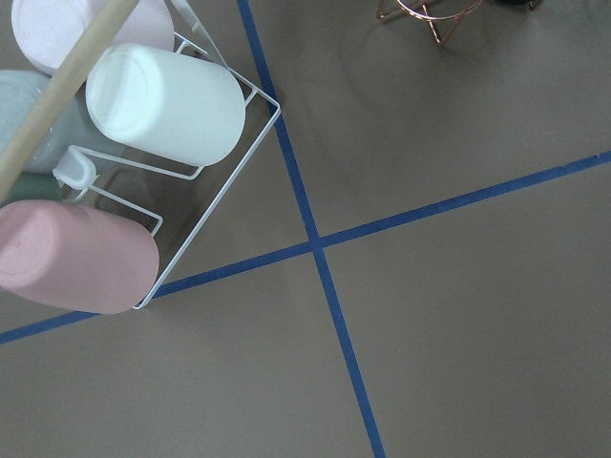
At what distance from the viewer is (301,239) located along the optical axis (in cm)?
41.0

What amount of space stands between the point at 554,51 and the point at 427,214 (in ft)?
0.612

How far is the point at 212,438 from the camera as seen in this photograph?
0.413 meters

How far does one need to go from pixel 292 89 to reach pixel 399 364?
272 mm

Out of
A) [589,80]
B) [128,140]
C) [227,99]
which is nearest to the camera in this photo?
[128,140]

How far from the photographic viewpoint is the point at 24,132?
0.803ft

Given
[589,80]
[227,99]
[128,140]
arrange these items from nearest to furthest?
[128,140], [227,99], [589,80]

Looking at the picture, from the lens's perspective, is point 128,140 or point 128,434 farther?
point 128,434

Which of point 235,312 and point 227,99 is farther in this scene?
point 235,312

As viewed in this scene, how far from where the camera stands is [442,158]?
405 mm

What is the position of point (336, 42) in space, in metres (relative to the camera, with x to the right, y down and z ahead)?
(0.028, -0.174, 0.407)

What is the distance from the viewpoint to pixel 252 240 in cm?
41.1

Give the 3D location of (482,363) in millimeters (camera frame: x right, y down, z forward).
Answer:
(161, 120, 404)

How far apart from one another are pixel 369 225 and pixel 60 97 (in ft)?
0.859

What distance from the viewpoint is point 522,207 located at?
1.319 feet

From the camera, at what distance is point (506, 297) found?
0.403m

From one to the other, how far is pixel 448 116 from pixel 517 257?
142mm

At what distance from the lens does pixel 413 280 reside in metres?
0.406

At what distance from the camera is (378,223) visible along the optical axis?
1.335 feet

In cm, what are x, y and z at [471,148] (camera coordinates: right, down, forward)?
(15.0, -7.6, 40.3)

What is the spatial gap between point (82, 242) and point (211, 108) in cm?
11.7

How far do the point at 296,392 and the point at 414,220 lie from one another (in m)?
0.192

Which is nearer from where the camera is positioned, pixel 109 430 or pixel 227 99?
pixel 227 99
